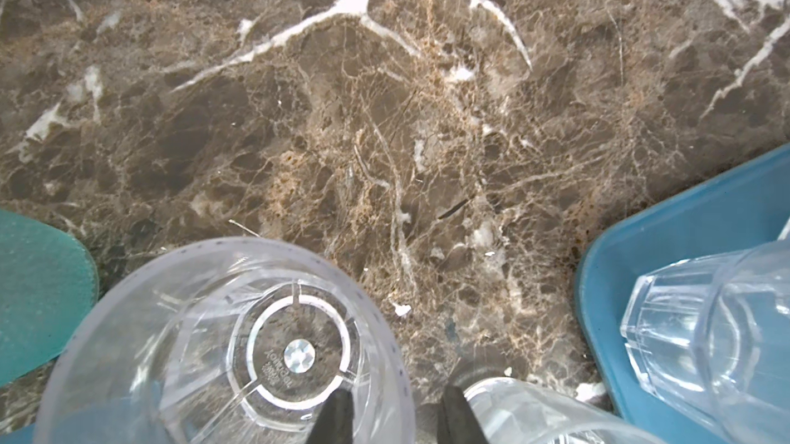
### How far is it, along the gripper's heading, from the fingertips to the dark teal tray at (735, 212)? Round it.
Approx. 10 cm.

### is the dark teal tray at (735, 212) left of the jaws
No.

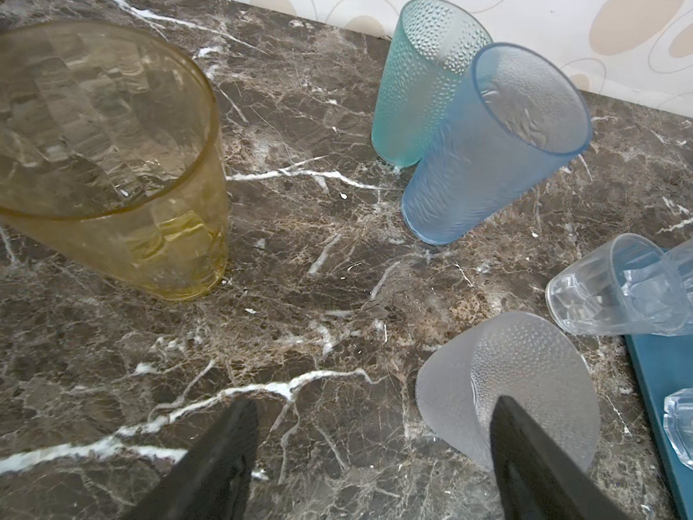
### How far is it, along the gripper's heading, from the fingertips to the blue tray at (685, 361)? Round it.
Approx. 17 cm.

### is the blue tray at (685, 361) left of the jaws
No.

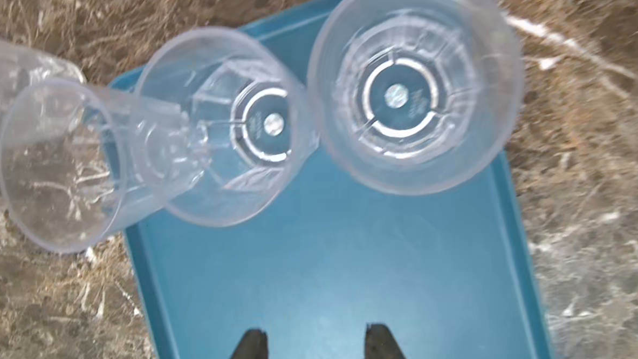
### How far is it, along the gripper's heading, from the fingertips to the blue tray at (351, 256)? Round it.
Approx. 13 cm.

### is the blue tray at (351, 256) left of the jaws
No.

